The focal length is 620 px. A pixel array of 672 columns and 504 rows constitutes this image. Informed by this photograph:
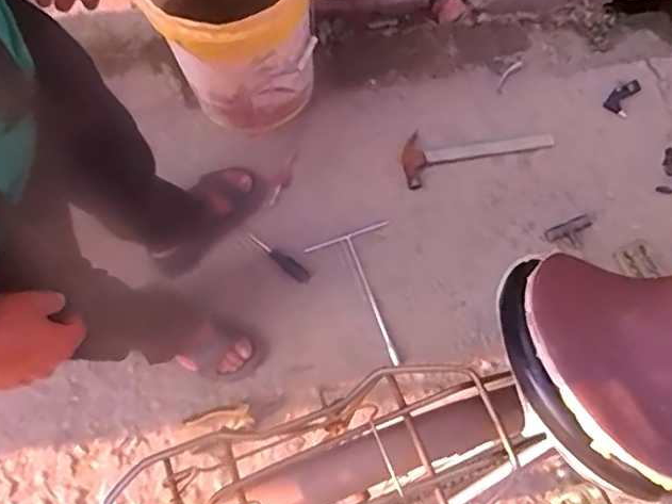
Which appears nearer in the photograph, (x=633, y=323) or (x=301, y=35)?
(x=633, y=323)

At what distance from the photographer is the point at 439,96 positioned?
1.42m

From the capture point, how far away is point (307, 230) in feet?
4.41

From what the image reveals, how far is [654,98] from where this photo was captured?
138.6cm

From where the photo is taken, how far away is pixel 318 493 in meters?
0.58

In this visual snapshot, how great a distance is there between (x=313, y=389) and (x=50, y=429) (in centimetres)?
52.7

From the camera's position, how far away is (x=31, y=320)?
55.1cm

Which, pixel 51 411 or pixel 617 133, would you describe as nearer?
pixel 51 411

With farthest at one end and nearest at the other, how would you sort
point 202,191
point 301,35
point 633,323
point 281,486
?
1. point 202,191
2. point 301,35
3. point 281,486
4. point 633,323

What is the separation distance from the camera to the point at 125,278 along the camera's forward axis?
1.21m

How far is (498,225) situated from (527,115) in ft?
0.87

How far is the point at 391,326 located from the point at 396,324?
0.040ft

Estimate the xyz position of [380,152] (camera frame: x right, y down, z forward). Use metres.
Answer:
(0.101, -0.222, 1.384)

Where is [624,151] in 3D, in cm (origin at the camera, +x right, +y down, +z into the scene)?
(63.3, -22.0, 135.2)

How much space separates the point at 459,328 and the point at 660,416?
31.54 inches

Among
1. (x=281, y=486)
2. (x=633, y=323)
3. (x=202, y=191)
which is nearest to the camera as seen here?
(x=633, y=323)

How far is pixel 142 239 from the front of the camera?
1.26 meters

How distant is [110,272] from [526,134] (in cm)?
92.7

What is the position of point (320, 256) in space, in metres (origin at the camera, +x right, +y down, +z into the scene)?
(-0.034, 0.009, 1.321)

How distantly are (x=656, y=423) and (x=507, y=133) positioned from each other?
3.340 feet

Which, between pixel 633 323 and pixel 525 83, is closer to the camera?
pixel 633 323

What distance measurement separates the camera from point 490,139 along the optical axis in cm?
138.1

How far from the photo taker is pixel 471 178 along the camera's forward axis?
135.7 centimetres
